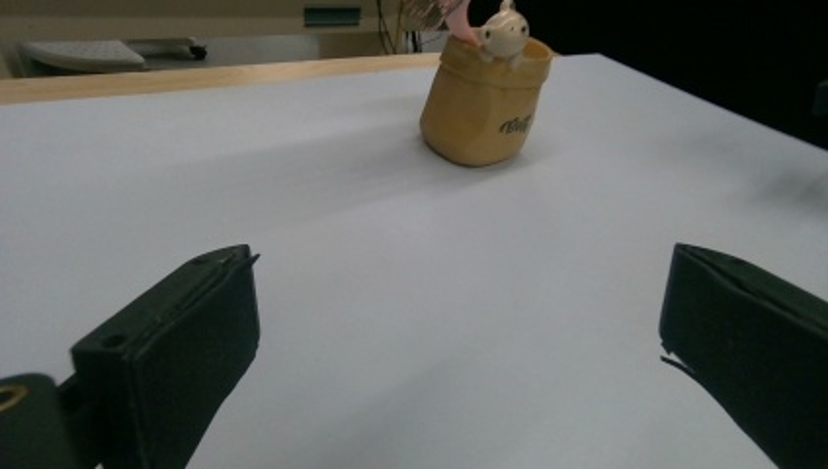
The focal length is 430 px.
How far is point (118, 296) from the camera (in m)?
0.174
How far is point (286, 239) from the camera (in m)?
0.217
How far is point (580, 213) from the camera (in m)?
0.284
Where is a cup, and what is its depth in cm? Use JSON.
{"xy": [485, 98], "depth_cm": 27.4}
